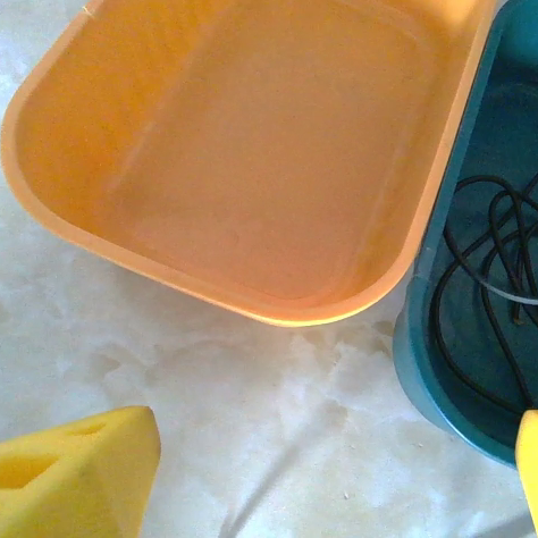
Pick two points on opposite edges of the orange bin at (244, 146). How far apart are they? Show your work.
True size ≈ 16.8 cm
Edges: (2, 159), (447, 159)
Size in the image = 447 - 2 = 445 px
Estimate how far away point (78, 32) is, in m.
0.18
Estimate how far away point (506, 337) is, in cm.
23.2
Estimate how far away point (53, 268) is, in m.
0.21
